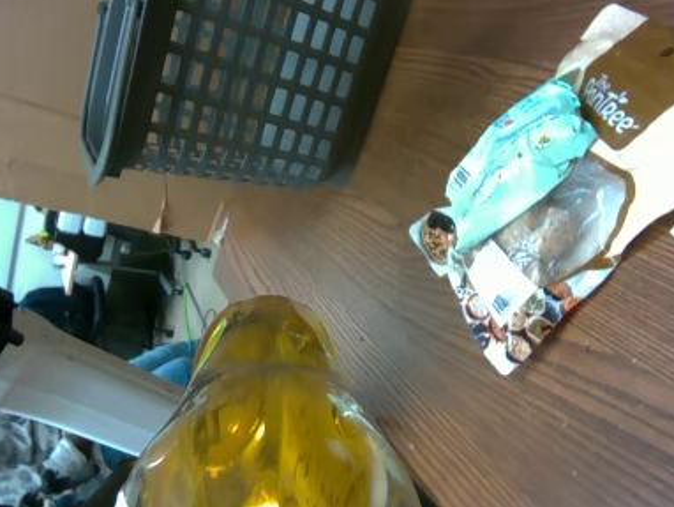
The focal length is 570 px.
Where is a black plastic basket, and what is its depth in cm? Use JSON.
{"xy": [240, 62], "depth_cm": 54.0}
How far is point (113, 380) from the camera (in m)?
0.419
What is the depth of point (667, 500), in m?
0.315
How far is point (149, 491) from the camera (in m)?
0.074
